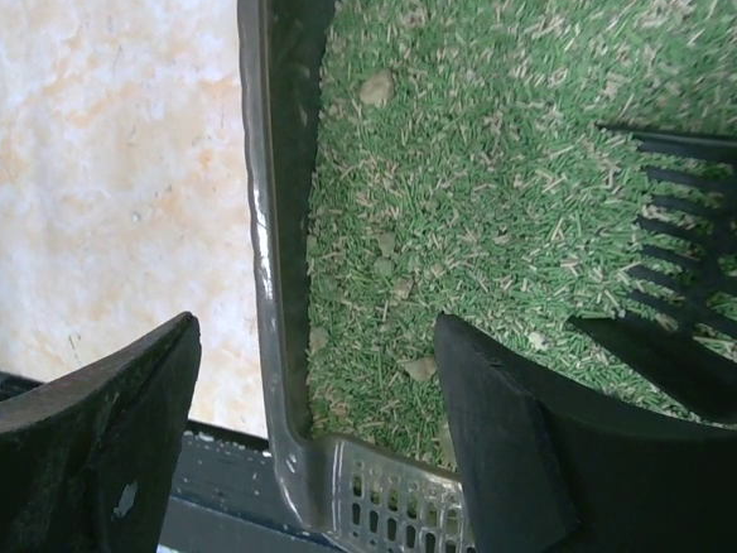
(1) Sideways, where's the litter box at x=351, y=490 compared to the fingertips?
Solution: Roughly 0.5 inches right for the litter box at x=351, y=490.
